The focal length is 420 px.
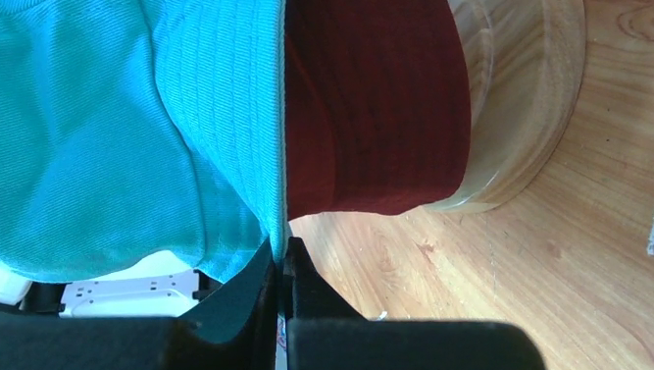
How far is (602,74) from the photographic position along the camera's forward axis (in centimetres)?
17.8

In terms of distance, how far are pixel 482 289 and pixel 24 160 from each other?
230 millimetres

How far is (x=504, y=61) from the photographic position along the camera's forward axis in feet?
0.666

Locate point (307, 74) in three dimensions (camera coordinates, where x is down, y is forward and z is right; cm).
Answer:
(-3.8, 14.4, -0.7)

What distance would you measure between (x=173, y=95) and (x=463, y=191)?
0.153 m

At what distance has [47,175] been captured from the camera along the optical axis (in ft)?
0.487

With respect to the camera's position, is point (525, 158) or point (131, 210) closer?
point (131, 210)

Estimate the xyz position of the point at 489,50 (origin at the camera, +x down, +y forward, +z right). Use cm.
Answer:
(-6.5, 21.0, 7.9)

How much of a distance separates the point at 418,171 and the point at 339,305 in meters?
0.097

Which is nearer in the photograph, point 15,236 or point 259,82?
point 259,82

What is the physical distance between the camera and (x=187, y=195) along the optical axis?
0.496ft

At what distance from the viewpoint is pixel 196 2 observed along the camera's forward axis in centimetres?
13.5

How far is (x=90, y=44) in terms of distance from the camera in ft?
0.475

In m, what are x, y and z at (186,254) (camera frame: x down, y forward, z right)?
(0.027, 0.160, -0.054)

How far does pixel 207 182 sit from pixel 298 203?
0.035 m

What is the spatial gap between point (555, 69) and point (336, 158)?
105mm

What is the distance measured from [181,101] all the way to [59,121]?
5.0 cm

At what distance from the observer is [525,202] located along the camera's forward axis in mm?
215

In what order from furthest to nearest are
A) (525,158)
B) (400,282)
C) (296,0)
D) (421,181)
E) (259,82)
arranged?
1. (400,282)
2. (525,158)
3. (421,181)
4. (296,0)
5. (259,82)

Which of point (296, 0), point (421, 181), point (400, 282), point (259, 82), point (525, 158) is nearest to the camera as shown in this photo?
point (259, 82)

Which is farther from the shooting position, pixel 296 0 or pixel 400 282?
pixel 400 282

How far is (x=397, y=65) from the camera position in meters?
0.151

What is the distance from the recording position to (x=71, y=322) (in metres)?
0.033
